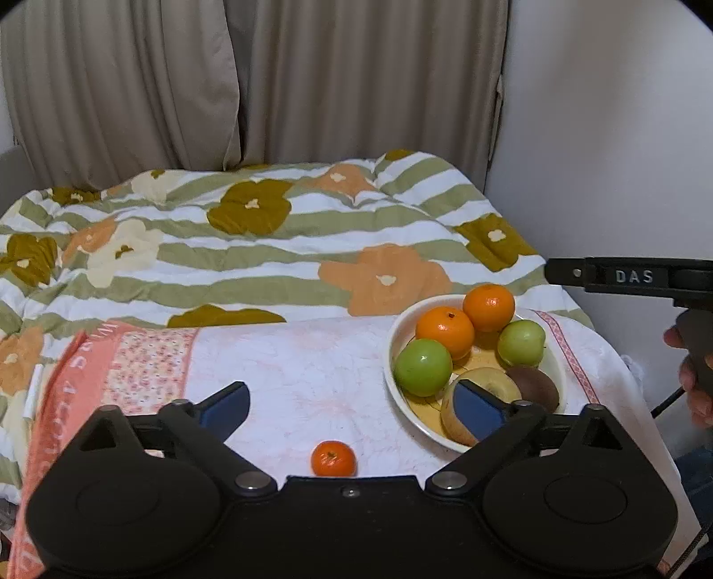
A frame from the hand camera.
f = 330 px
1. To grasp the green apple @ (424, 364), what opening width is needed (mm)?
52 mm.
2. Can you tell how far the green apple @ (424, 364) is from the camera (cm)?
28.9 cm.
